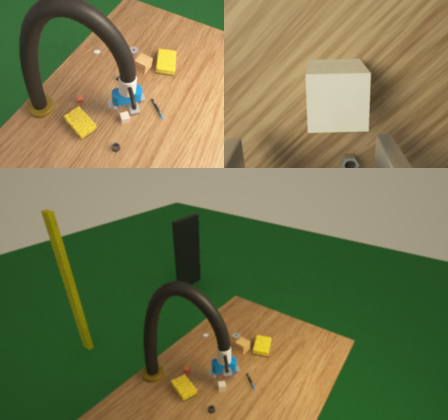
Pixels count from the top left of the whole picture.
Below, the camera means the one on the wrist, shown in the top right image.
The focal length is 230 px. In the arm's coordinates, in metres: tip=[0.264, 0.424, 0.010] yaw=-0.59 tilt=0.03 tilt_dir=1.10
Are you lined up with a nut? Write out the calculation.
Nut: at (351, 166)
Going straight down, the gripper lands at: (310, 135)
Offset right in the image ≈ 0.024 m
Offset up in the image ≈ -0.020 m
Image right, in the arm's axes = (cos(yaw), sin(yaw)) = (cos(-0.59), sin(-0.59)) = (0.831, -0.556)
Image up, in the arm's axes = (-sin(yaw), cos(yaw)) = (0.556, 0.831)
Move = offset right × image right + offset up × image up = 0.024 × (0.831, -0.556) + (-0.020) × (0.556, 0.831) = (0.009, -0.030) m
Target = tip + move = (0.264, 0.424) + (0.009, -0.030) = (0.273, 0.394) m
Distance to move = √(0.009² + (-0.030)²) = 0.031 m
Lined up (within 0.02 m)? 0.031 ≥ 0.02, so no
